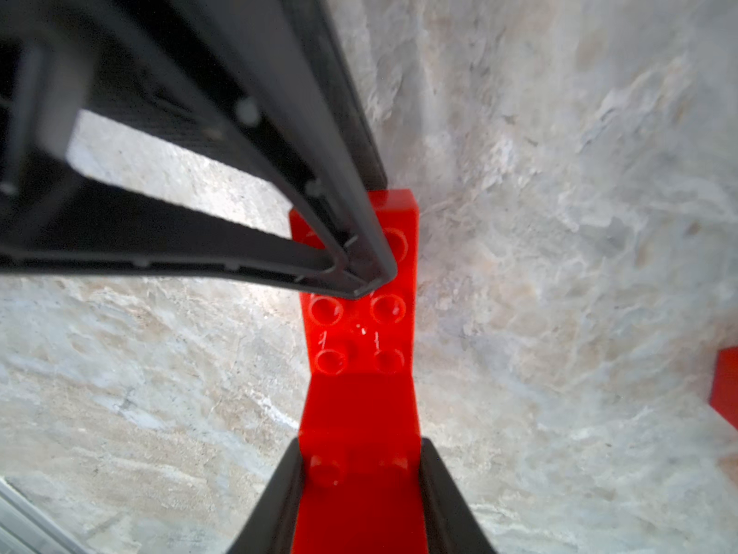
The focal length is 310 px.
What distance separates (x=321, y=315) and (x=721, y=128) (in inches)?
5.28

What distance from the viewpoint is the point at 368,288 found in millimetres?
73

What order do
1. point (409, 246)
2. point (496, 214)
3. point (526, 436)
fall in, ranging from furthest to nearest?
1. point (526, 436)
2. point (496, 214)
3. point (409, 246)

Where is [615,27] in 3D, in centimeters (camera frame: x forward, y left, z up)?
(8.7, -6.9, 6.5)

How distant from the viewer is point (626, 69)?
91 mm

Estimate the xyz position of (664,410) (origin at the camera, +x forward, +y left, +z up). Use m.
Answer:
(0.147, -0.140, -0.059)

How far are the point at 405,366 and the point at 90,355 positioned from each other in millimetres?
155

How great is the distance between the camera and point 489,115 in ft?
0.32

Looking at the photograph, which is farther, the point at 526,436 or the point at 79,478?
the point at 79,478

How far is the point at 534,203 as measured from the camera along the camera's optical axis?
10.9 centimetres

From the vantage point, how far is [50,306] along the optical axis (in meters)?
0.14

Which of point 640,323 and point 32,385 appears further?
point 32,385

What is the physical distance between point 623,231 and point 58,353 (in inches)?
9.79

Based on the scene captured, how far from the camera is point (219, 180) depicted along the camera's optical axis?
0.11 m

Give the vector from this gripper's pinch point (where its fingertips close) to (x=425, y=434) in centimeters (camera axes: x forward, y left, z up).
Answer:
(6.6, -2.8, -2.5)

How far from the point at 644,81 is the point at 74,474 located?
0.33 m

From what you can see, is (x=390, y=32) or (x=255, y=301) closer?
(x=390, y=32)

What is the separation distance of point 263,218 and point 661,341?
0.17 metres

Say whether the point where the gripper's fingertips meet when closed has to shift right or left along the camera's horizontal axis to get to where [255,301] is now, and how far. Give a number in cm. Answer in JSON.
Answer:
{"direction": "left", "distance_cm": 4.9}

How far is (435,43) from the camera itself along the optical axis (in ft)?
0.30

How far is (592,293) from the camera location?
0.12 meters

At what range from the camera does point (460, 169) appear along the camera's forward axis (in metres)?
0.10

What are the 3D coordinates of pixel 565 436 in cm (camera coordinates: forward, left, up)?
(15.7, -10.0, -7.6)

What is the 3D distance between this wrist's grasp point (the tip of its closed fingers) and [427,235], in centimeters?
7.1

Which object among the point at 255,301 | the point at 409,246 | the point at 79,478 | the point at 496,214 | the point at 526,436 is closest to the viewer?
the point at 409,246

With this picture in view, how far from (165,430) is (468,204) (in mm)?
187

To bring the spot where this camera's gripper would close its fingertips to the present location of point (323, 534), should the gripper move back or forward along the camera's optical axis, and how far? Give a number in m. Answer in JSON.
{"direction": "back", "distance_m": 0.020}
